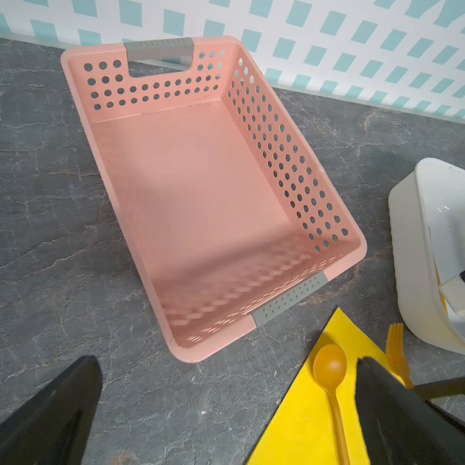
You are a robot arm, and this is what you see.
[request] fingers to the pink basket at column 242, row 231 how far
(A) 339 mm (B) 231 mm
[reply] (B)
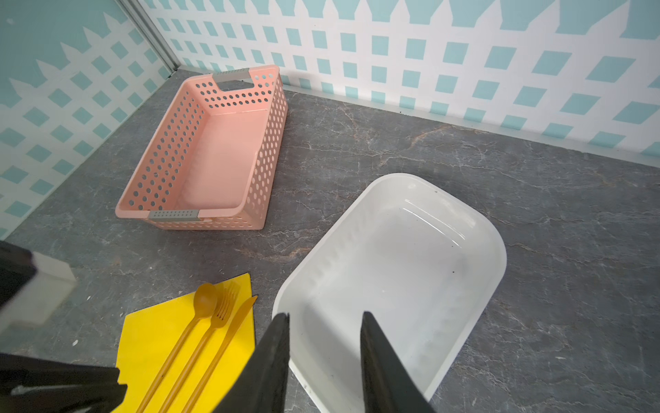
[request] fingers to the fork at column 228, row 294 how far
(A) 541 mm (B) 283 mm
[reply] (B)
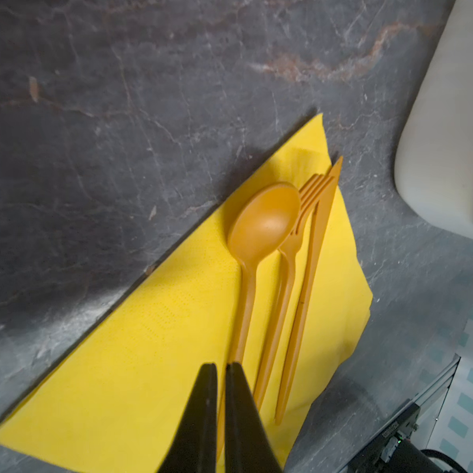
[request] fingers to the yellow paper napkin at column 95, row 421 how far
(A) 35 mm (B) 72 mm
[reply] (B)
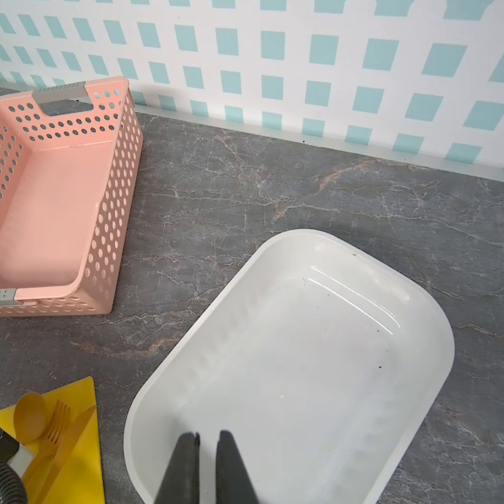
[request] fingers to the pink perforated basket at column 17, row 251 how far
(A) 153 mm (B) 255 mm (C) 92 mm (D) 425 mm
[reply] (D)
